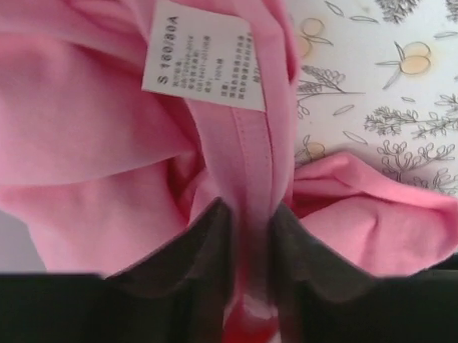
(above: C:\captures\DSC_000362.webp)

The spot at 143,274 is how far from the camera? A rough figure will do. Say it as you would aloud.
Three inches
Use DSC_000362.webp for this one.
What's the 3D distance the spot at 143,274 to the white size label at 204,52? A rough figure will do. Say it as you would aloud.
Three inches
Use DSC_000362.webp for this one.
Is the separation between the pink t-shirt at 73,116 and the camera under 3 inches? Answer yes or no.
No
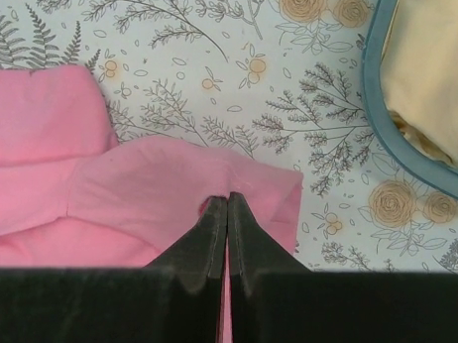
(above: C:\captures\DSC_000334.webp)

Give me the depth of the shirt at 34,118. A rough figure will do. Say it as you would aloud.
Twelve inches
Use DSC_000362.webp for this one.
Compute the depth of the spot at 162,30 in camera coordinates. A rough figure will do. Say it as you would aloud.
Five inches
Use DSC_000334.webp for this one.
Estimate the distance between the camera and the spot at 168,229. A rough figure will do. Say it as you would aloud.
Twelve inches
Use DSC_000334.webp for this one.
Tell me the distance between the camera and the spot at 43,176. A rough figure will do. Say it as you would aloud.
Twelve inches
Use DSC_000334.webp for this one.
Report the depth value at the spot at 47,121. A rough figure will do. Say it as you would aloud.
Twelve inches
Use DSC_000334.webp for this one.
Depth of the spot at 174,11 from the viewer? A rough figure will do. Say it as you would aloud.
Twelve inches
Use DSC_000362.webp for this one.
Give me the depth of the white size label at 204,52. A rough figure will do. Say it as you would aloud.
Five inches
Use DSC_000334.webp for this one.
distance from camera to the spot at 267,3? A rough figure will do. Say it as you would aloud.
Twelve inches
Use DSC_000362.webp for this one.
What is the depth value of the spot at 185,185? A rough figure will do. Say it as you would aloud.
Seven inches
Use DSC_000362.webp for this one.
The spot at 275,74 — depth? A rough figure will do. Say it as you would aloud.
Five inches
